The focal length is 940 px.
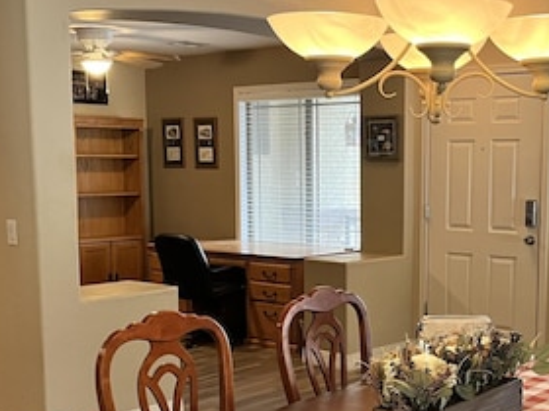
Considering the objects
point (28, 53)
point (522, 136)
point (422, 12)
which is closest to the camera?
point (422, 12)

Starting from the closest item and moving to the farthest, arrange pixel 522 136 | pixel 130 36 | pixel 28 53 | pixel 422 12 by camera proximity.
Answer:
1. pixel 422 12
2. pixel 28 53
3. pixel 522 136
4. pixel 130 36

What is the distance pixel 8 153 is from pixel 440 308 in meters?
3.28

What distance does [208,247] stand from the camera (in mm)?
7825

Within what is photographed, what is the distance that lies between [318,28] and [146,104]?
6.56 metres

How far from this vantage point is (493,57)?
6320 mm

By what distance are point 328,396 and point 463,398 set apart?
599 millimetres

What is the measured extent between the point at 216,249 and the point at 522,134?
8.97 feet

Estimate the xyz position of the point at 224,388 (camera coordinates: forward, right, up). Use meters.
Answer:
(2.75, -0.15, -0.54)

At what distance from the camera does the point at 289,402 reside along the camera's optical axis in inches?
113

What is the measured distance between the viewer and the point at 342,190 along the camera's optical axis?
7897 millimetres

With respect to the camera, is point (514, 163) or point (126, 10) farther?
point (514, 163)

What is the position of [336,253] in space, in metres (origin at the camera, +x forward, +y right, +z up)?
(7.10, 0.47, -0.37)

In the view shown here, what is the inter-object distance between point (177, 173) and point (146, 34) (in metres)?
1.95

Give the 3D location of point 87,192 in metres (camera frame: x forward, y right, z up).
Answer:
(8.63, -1.67, 0.10)

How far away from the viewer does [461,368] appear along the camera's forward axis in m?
2.32

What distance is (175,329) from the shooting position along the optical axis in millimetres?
2662

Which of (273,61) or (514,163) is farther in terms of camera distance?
(273,61)

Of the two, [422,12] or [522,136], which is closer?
[422,12]

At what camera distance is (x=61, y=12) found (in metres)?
4.61

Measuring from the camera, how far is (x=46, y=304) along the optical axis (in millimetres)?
4593

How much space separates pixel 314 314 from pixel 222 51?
5.64 meters

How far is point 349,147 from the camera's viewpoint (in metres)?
7.77
